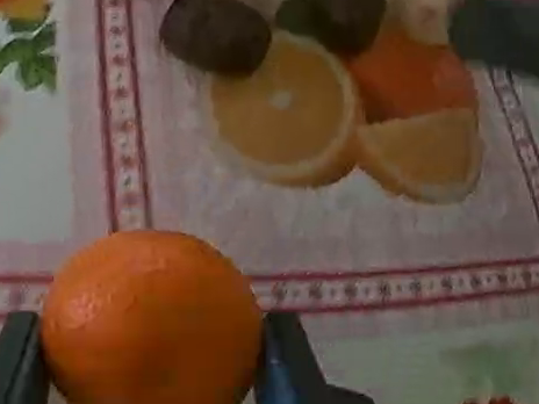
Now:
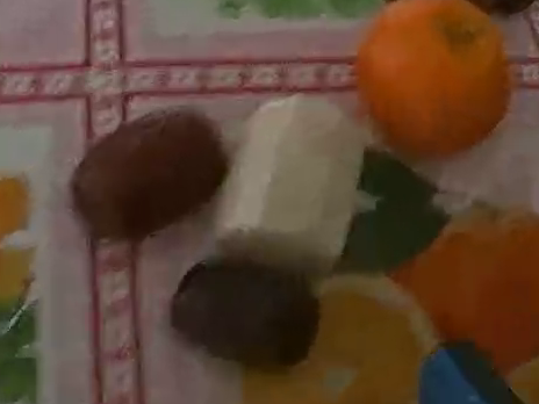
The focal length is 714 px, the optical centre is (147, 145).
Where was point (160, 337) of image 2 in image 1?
[150, 52]
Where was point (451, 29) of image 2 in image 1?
out of view
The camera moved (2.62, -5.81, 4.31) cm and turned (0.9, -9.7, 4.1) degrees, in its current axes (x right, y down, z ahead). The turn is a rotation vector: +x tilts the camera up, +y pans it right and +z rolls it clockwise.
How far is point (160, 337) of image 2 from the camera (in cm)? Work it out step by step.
Same point in image 1: (150, 52)
Lens distortion: small
With the camera's turn undone = (150, 52) rotated by (-0.9, 9.7, -4.1) degrees = (266, 58)
Shift in y = 58 - 337 = -279 px
Pixels from centre = 58 - 145 = -87 px
Depth = (focal length * move down - pixels from centre * move ahead) / shift = (714 * (-5.81) - (-87) * 4.31) / (-279) = (-4148.34 - (-374.97)) / (-279) = -3773.37 / (-279) = 13.5 cm
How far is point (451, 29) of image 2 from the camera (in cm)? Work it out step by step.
Same point in image 1: out of view, so can't triangulate
Depth: about 13.6 cm
